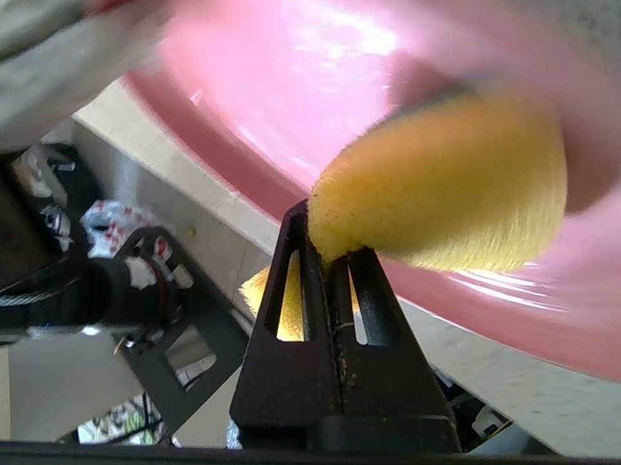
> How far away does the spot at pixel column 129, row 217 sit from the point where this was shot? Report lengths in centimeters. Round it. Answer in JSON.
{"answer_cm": 185}
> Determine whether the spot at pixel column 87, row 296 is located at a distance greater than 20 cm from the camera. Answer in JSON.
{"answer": true}
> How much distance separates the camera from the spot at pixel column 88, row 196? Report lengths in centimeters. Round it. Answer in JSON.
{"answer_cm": 210}
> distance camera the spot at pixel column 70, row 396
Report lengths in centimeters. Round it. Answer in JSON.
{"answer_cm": 142}
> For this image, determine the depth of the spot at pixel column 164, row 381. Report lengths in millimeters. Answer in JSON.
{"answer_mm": 474}
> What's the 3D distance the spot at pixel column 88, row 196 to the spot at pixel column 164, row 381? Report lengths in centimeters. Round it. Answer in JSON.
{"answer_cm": 194}
